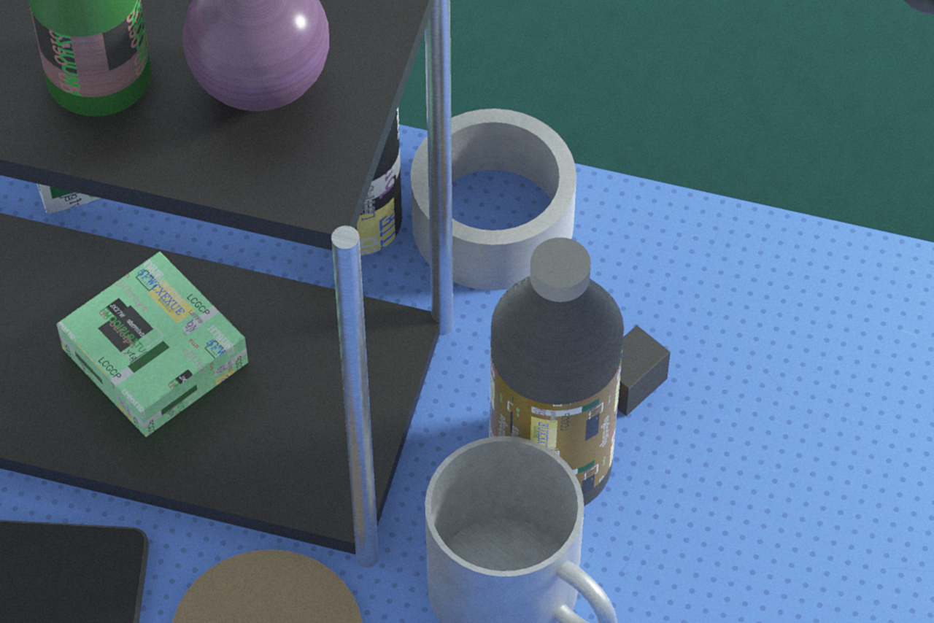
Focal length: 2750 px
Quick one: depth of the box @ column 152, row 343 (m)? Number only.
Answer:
1.53
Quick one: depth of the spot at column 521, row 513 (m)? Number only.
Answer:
1.50
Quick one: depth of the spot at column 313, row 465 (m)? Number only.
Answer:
1.52
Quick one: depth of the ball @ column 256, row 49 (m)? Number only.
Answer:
1.22
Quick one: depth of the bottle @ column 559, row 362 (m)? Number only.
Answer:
1.39
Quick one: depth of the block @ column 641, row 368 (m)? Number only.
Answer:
1.53
